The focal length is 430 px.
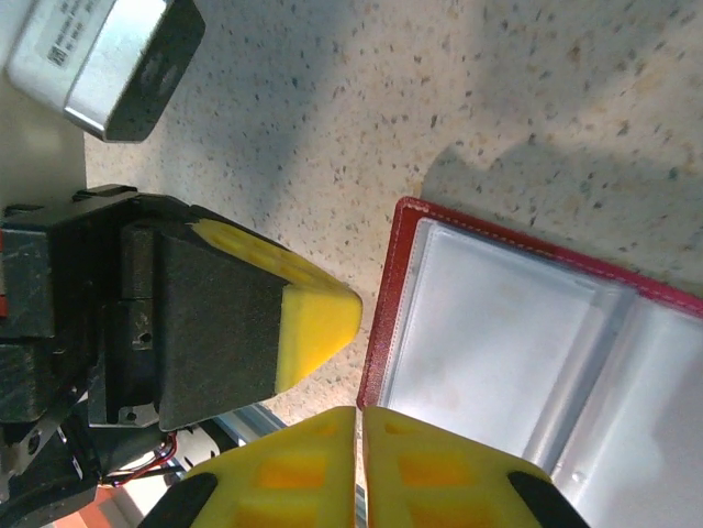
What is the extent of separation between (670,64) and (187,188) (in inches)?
9.71

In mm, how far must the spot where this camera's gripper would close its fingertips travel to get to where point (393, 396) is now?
89

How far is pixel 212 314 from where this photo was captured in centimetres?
11.8

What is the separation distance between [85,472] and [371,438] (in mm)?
321

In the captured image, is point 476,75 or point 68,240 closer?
point 68,240

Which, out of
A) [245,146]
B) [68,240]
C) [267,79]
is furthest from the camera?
[245,146]

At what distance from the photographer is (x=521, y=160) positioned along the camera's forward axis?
135mm

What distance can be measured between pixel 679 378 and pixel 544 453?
0.049 m

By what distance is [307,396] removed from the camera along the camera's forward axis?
0.788ft

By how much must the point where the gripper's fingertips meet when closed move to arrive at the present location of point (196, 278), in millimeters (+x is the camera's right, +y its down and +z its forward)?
(-43, -32, 22)

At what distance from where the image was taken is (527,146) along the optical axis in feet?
0.436

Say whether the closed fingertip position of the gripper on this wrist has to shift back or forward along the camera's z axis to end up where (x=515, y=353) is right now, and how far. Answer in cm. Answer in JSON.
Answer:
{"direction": "forward", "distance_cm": 4.4}

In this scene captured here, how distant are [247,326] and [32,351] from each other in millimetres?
49

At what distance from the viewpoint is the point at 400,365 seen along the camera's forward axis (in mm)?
171

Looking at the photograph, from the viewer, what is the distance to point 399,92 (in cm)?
15.7

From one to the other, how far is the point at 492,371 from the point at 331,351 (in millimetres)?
55

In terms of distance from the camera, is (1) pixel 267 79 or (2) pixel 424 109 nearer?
(2) pixel 424 109

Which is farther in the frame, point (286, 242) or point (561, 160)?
point (286, 242)

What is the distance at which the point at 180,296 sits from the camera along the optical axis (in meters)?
0.115

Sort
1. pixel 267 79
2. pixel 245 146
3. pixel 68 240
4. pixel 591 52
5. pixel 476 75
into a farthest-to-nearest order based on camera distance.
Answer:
pixel 245 146 → pixel 267 79 → pixel 476 75 → pixel 591 52 → pixel 68 240

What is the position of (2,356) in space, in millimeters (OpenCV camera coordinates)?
(-73, 18, 89)

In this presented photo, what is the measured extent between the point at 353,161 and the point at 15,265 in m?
0.123

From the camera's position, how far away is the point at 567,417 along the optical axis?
5.27 inches

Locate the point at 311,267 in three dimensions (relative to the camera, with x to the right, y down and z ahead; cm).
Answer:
(-1.5, 0.0, 15.7)

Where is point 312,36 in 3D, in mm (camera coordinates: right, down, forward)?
(-17, -96, 178)

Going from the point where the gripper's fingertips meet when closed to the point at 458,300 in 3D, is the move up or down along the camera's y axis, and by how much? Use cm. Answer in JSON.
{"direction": "up", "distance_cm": 2.4}

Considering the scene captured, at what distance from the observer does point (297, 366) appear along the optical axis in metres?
0.131
